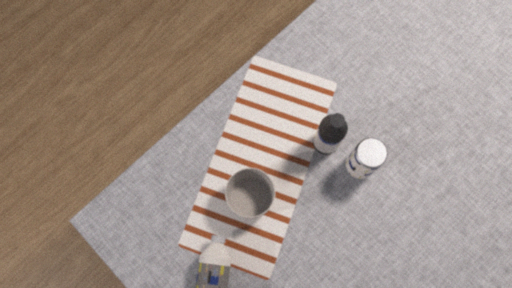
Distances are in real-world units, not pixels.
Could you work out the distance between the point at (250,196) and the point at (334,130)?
About 9.9in.

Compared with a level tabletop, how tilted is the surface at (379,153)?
About 0°.

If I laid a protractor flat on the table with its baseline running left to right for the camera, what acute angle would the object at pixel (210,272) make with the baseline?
About 83°.

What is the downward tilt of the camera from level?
About 75°.

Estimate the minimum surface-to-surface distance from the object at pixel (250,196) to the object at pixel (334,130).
About 5.2in.

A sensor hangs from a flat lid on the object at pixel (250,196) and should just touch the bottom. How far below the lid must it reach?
About 2.7in.

